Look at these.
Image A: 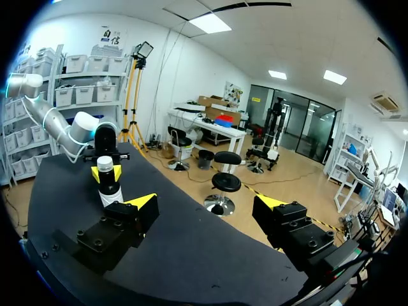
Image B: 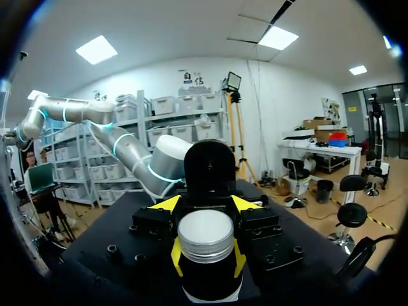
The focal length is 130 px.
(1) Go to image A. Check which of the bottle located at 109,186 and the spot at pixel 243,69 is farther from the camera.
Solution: the spot at pixel 243,69
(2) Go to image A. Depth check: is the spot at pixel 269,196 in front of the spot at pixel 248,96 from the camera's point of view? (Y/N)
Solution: Y
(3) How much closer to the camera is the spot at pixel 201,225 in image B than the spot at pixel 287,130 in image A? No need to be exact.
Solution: 4.3 meters
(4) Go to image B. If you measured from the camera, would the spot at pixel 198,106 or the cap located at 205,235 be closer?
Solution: the cap located at 205,235
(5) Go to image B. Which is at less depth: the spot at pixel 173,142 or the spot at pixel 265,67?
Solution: the spot at pixel 173,142
